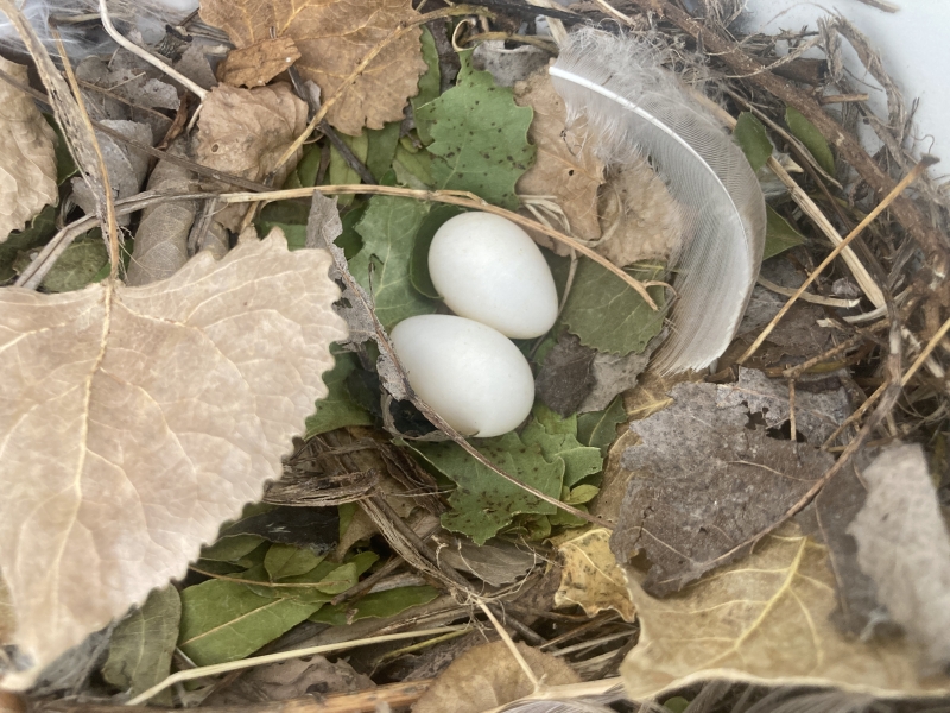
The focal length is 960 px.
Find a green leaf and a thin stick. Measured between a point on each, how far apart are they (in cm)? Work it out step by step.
Green leaf: at (479, 137), depth: about 15.9 cm
Thin stick: at (449, 199), depth: about 15.7 cm
Offset across the image: about 1.2 cm
Depth offset = 15.9 - 15.7 = 0.2 cm
Straight-line distance = sqrt(offset across the image^2 + depth offset^2) = sqrt(1.2^2 + 0.2^2) = 1.2 cm
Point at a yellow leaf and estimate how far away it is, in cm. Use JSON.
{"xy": [593, 576], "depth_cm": 14.3}
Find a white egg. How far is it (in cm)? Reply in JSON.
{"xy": [466, 373], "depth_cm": 14.6}
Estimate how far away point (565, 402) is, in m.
0.156
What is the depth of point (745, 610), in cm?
12.1
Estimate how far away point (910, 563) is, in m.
0.112
